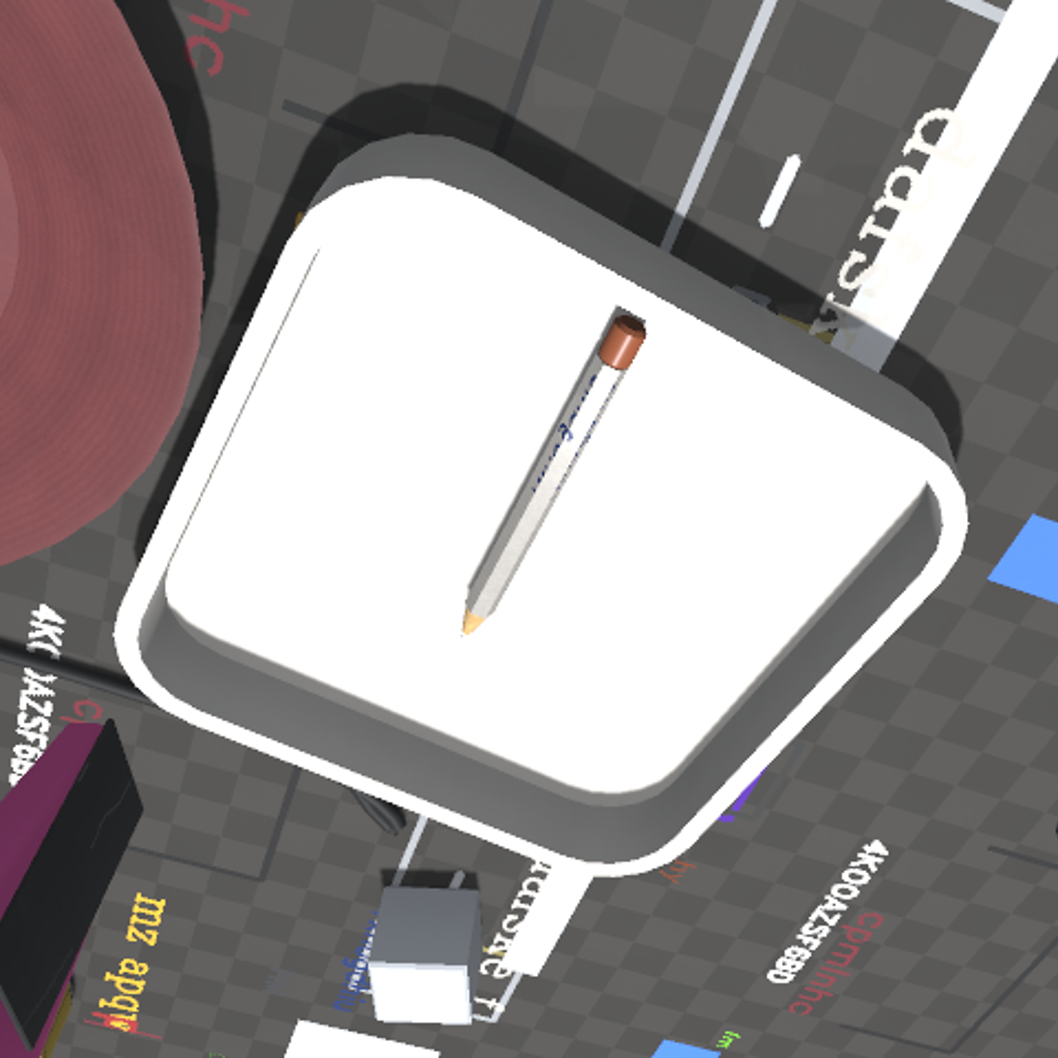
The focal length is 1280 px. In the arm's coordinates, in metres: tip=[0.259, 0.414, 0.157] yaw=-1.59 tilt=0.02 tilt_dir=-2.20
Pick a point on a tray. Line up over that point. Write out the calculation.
Tray: at (629, 578)
Going straight down, the gripper lands at: (633, 220)
Gap right in the picture ~ -0.001 m
Gap up in the picture ~ -0.097 m
Picture right, in the arm's axes = (cos(yaw), sin(yaw)) = (cos(-1.59), sin(-1.59)) = (-0.019, -1.000)
Picture up, in the arm's axes = (-sin(yaw), cos(yaw)) = (1.000, -0.019)
Move = gap right * picture right + gap up * picture up = -0.001 * (-0.019, -1.000) + (-0.097) * (1.000, -0.019) = (-0.097, 0.003) m
New position = tip + move = (0.259, 0.414) + (-0.097, 0.003) = (0.162, 0.417) m
Length of the move = sqrt((-0.097)**2 + 0.003**2) = 0.097 m
Lined up already (within 0.02 m)? 0.097 >= 0.02, so no
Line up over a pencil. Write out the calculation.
Pencil: at (554, 468)
Going straight down, the gripper lands at: (633, 220)
Gap right in the picture ~ -0.019 m
Gap up in the picture ~ -0.057 m
Picture right, in the arm's axes = (cos(yaw), sin(yaw)) = (cos(-1.59), sin(-1.59)) = (-0.019, -1.000)
Picture up, in the arm's axes = (-sin(yaw), cos(yaw)) = (1.000, -0.019)
Move = gap right * picture right + gap up * picture up = -0.019 * (-0.019, -1.000) + (-0.057) * (1.000, -0.019) = (-0.057, 0.020) m
New position = tip + move = (0.259, 0.414) + (-0.057, 0.020) = (0.202, 0.434) m
Length of the move = sqrt((-0.057)**2 + 0.020**2) = 0.060 m
Lined up already (within 0.02 m)? 0.060 >= 0.02, so no
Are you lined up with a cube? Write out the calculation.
Cube: at (426, 955)
Going straight down, the gripper lands at: (633, 220)
Gap right in the picture ~ -0.064 m
Gap up in the picture ~ -0.226 m
Picture right, in the arm's axes = (cos(yaw), sin(yaw)) = (cos(-1.59), sin(-1.59)) = (-0.019, -1.000)
Picture up, in the arm's axes = (-sin(yaw), cos(yaw)) = (1.000, -0.019)
Move = gap right * picture right + gap up * picture up = -0.064 * (-0.019, -1.000) + (-0.226) * (1.000, -0.019) = (-0.225, 0.068) m
New position = tip + move = (0.259, 0.414) + (-0.225, 0.068) = (0.034, 0.482) m
Length of the move = sqrt((-0.225)**2 + 0.068**2) = 0.235 m
Lined up (within 0.02 m)? 0.235 >= 0.02, so no
